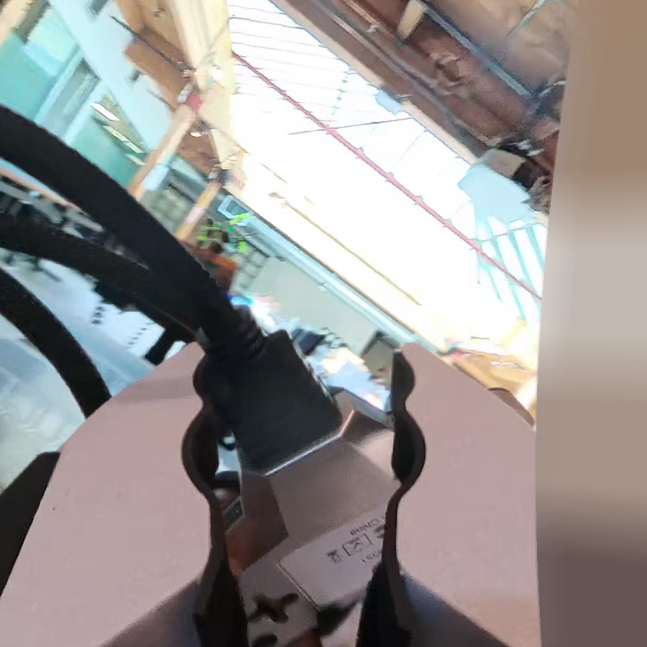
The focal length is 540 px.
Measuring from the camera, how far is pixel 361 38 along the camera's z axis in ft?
14.681

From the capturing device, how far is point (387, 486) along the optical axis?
147mm

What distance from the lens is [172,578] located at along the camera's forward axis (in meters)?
0.066

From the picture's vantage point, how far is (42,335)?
0.109 m

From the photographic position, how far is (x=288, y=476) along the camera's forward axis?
0.141 meters

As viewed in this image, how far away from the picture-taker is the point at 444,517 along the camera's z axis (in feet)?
0.251

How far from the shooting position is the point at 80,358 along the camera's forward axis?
11.5cm

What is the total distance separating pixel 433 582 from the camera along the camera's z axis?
2.61 inches
